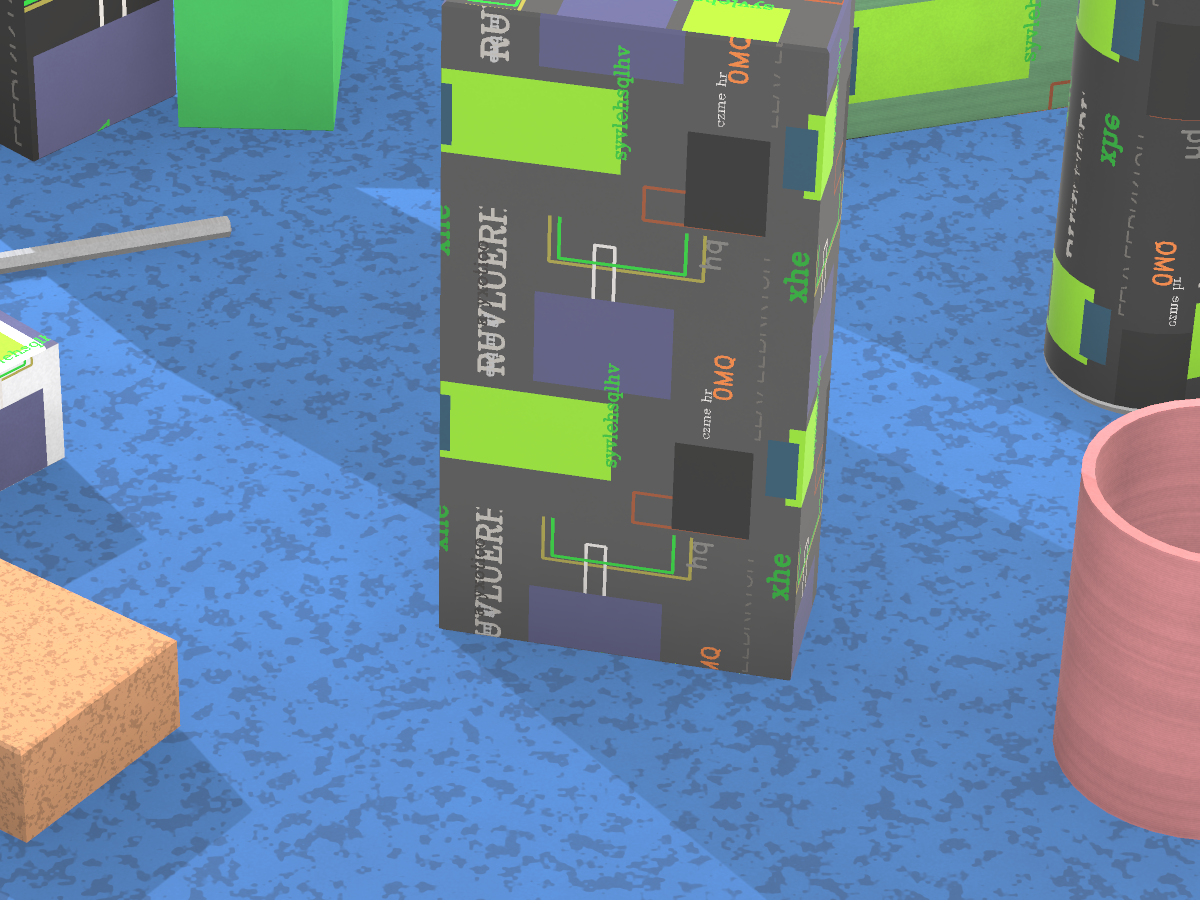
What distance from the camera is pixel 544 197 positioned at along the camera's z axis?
941 millimetres

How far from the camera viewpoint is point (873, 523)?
3.468 ft

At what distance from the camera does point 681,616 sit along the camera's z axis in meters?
0.997

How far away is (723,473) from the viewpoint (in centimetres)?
97.2

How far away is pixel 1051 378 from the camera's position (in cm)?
111.5

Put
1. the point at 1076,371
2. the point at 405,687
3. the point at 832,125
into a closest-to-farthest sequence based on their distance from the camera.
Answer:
1. the point at 832,125
2. the point at 405,687
3. the point at 1076,371

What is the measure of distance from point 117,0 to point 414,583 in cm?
24.8

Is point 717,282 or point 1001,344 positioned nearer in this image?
point 717,282

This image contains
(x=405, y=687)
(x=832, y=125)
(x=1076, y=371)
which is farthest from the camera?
(x=1076, y=371)

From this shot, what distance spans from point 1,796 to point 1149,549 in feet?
0.859

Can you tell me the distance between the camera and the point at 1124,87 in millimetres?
1047

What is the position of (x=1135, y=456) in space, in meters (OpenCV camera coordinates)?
(0.124, 0.002, 0.967)

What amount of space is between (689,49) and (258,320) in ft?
0.819

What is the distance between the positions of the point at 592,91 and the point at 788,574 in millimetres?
132

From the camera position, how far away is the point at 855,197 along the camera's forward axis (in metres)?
1.192

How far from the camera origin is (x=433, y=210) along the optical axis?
3.872ft

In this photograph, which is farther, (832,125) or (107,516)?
(107,516)

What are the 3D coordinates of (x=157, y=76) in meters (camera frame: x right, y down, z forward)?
(-0.129, -0.109, 1.221)

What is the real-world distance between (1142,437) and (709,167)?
123mm

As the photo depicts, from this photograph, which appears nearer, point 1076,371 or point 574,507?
point 574,507

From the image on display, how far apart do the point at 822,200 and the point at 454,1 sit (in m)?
0.093

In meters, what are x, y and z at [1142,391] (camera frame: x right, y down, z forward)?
(0.141, -0.015, 1.092)

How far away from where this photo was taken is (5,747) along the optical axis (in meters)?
0.931
